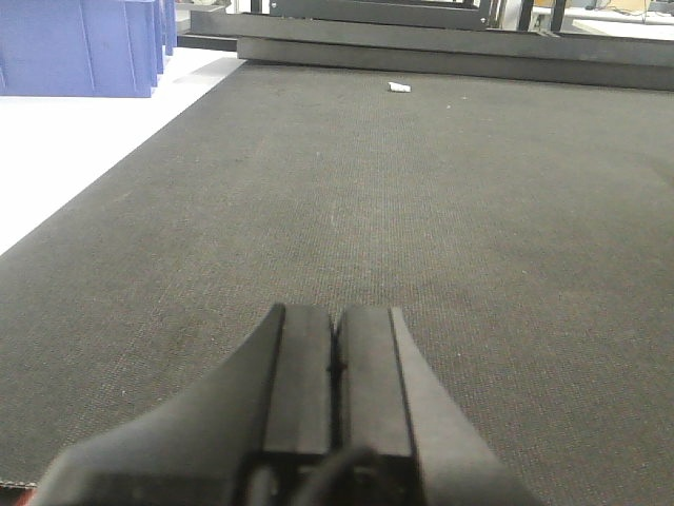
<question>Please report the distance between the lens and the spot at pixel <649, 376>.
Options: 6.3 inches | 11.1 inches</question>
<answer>11.1 inches</answer>
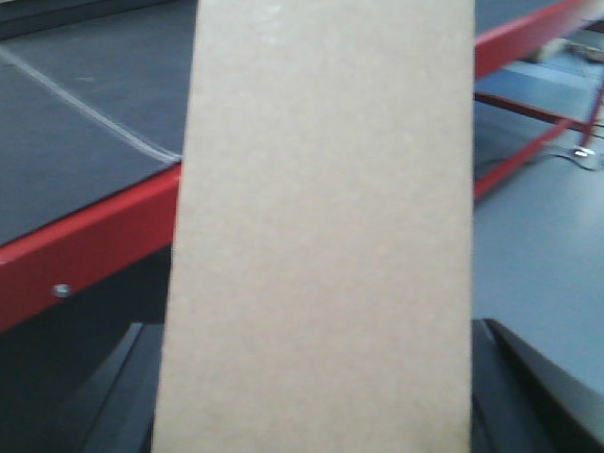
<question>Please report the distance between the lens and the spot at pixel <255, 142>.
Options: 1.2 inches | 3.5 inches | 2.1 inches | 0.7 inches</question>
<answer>3.5 inches</answer>
